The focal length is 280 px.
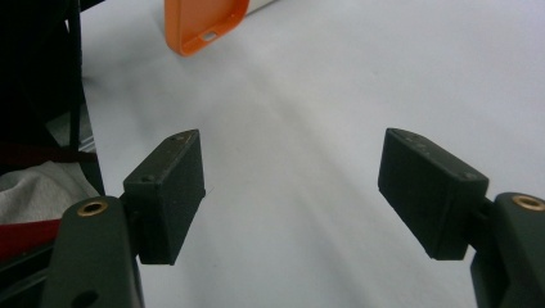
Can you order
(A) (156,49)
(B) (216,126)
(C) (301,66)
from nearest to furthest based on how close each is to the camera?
1. (B) (216,126)
2. (C) (301,66)
3. (A) (156,49)

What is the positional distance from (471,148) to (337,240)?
4.38 inches

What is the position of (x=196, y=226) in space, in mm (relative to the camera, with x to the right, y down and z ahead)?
(-53, 51, 195)

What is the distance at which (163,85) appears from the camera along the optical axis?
29.6 centimetres

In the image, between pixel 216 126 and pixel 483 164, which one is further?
pixel 216 126

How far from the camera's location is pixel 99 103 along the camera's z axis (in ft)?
1.00

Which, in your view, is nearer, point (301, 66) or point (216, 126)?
point (216, 126)

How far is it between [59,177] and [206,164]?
0.20 metres

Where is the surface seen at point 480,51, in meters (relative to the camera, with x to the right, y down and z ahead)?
(0.175, -0.086, 0.233)

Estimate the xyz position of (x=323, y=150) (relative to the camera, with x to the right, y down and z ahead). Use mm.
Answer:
(38, -2, 210)

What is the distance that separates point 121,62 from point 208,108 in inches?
6.48

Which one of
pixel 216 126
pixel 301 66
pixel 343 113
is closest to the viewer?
pixel 343 113

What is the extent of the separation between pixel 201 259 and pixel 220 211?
35 mm

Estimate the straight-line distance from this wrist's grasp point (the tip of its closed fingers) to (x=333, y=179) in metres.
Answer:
0.09

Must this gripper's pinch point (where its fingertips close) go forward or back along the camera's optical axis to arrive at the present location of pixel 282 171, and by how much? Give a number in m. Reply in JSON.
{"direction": "forward", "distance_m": 0.094}

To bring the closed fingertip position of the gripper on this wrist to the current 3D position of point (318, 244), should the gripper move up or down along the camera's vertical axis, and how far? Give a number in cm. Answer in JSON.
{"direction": "down", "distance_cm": 4.9}

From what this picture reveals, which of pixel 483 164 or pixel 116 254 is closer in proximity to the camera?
pixel 116 254

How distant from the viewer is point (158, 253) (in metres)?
0.07

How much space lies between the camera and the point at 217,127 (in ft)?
0.80

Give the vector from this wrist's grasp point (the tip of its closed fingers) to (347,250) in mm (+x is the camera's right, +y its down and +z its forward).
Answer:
(36, 52, 54)

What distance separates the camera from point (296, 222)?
18.3 cm

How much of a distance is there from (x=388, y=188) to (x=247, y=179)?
0.405 ft

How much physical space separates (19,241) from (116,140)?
10.6 centimetres

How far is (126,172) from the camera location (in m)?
0.24

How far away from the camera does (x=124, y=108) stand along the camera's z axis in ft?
0.95

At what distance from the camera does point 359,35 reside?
27.6 centimetres

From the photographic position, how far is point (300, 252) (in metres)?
0.17
